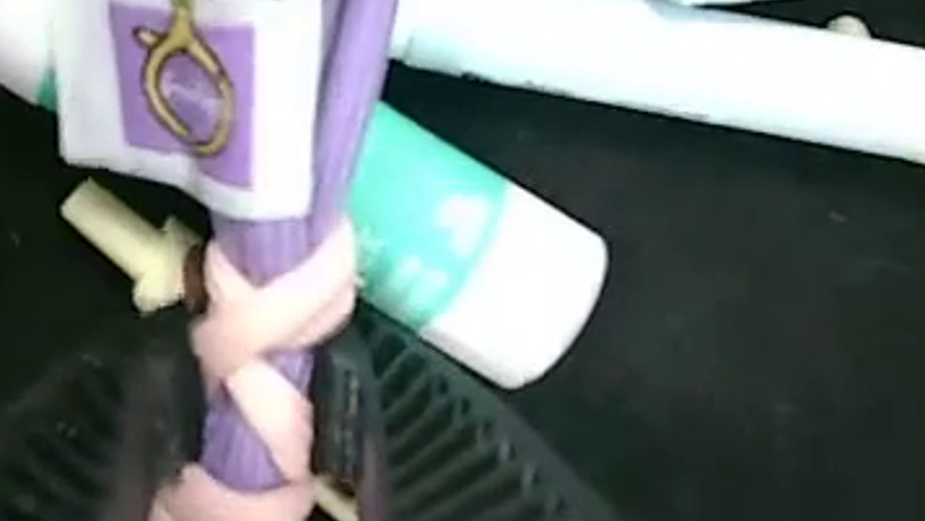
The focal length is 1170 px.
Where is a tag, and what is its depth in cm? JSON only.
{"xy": [190, 3], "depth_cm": 10.7}
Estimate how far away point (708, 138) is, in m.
0.146
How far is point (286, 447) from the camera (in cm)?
12.6
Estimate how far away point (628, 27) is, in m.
0.135
